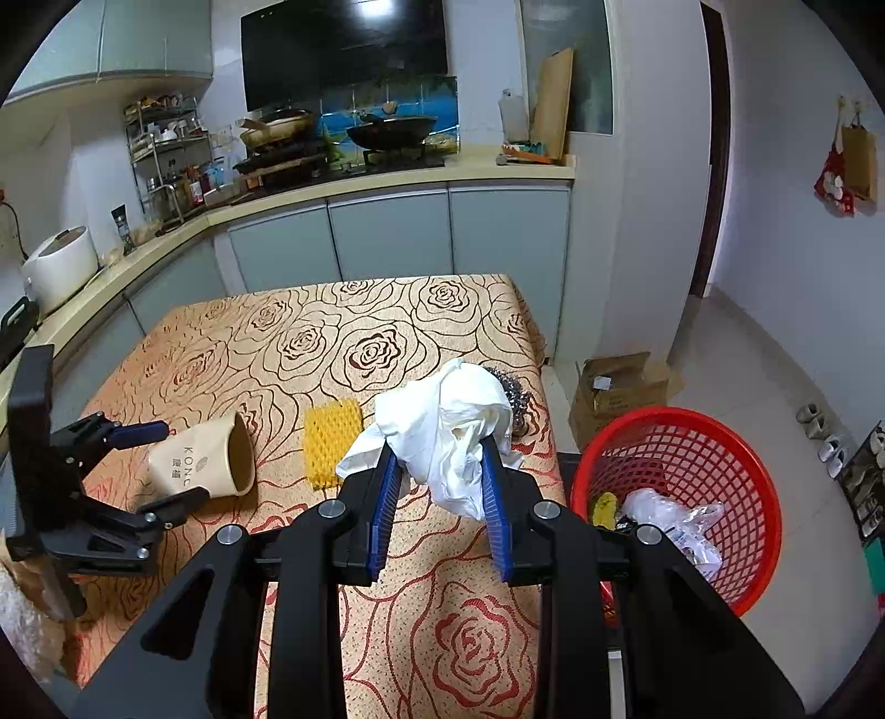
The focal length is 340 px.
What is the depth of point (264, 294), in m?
0.510
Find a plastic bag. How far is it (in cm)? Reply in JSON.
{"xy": [686, 527], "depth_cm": 22.5}
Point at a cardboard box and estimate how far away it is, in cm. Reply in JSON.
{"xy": [637, 385], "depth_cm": 91.7}
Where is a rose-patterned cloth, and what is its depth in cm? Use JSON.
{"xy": [437, 637], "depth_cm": 14.6}
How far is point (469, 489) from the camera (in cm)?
10.7
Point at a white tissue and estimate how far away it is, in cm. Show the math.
Position in the image: (435, 420)
Edge pixels: (423, 483), (461, 359)
Apparent span = √((461 - 423)² + (483 - 359)²) = 130 px
Real span ≈ 4.5 cm
Depth = focal length × real span / apparent span = 340 × 4.5 / 130 = 11.8 cm
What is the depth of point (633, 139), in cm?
57.0
